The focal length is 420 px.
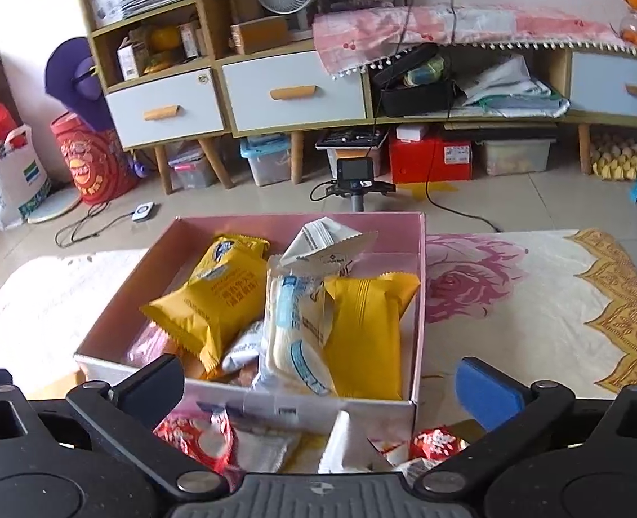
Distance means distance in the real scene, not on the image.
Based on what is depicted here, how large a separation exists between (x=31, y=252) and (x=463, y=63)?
4.956ft

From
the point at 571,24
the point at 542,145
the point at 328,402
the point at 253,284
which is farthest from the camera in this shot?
the point at 542,145

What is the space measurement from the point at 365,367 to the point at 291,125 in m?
0.95

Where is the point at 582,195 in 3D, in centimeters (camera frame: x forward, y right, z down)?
(97.4, 72.1, -17.5)

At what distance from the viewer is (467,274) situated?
1.153ft

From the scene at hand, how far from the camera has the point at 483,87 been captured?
3.160ft

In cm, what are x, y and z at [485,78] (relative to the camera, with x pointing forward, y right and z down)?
(96.5, 43.8, -47.6)

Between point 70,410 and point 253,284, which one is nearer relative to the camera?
point 70,410

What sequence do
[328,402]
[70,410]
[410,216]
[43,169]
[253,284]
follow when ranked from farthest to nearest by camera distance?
[43,169]
[410,216]
[253,284]
[328,402]
[70,410]

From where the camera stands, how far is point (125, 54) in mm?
1037

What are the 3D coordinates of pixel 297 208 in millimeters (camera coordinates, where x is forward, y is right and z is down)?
(1132, -58, -136)

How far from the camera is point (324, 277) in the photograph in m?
0.30

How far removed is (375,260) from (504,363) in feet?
0.51

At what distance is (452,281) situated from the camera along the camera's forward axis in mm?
348

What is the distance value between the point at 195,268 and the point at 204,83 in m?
0.84

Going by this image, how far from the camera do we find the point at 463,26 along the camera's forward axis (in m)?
0.88

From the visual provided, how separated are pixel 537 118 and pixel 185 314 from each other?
1020 mm

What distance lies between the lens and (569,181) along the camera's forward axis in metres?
1.04

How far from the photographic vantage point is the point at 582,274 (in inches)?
12.81

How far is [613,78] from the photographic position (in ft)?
2.71

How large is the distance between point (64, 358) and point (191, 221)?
192 mm

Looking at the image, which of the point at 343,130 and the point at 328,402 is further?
the point at 343,130

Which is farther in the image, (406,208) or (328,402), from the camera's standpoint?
(406,208)
